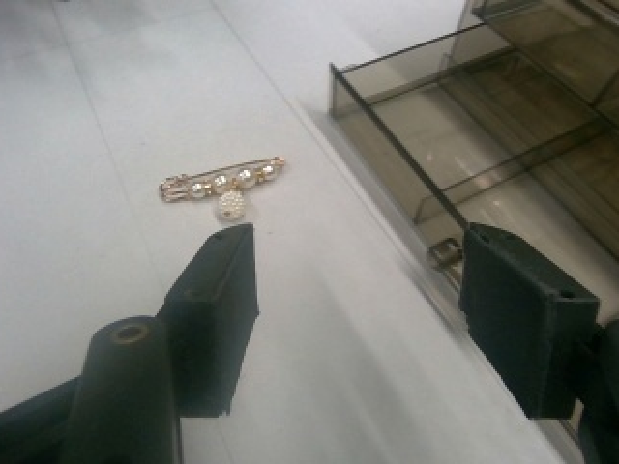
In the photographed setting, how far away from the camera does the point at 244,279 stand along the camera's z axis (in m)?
0.09

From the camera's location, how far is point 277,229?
18.2cm

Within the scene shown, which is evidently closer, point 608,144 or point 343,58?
point 608,144

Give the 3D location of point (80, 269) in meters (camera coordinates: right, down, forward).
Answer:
(-0.091, 0.015, 0.170)

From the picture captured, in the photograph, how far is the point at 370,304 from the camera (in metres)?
0.16

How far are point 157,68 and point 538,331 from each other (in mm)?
236

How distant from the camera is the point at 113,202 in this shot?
18.8cm

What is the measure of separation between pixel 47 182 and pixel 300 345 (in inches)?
5.44

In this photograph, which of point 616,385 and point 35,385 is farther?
point 35,385

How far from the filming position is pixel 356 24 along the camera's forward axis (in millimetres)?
266

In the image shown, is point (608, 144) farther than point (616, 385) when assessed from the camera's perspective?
Yes

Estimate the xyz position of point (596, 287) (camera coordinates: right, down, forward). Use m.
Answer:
(0.118, 0.023, 0.168)

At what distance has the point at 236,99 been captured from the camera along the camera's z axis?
0.23 meters

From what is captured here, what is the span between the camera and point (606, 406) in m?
0.06

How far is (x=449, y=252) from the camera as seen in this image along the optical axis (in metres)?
0.15

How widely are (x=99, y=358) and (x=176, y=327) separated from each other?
13mm

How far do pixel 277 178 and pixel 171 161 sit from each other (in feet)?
0.17
